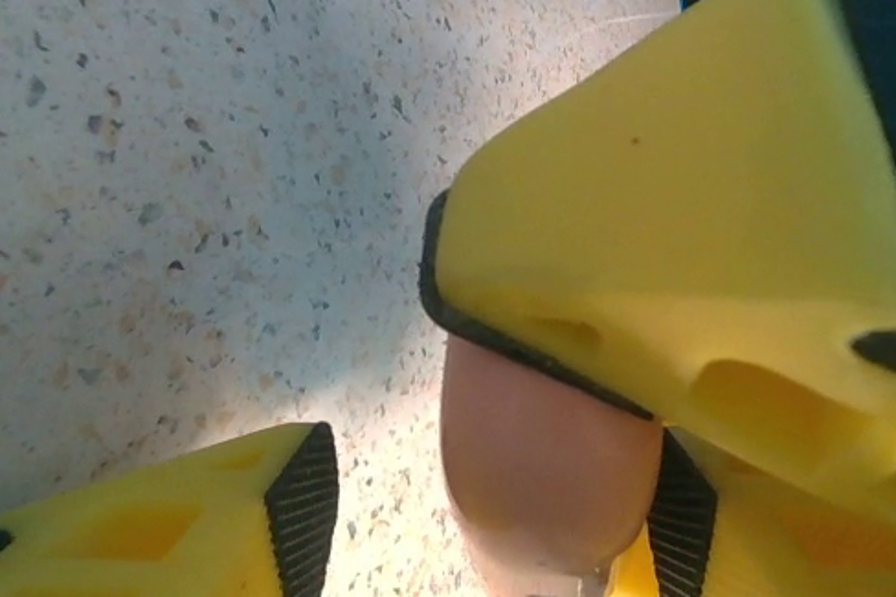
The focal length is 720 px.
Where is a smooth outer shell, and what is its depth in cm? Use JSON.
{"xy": [551, 471], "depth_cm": 6.1}
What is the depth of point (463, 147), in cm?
17.9
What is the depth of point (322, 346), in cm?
12.4
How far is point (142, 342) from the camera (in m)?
0.092
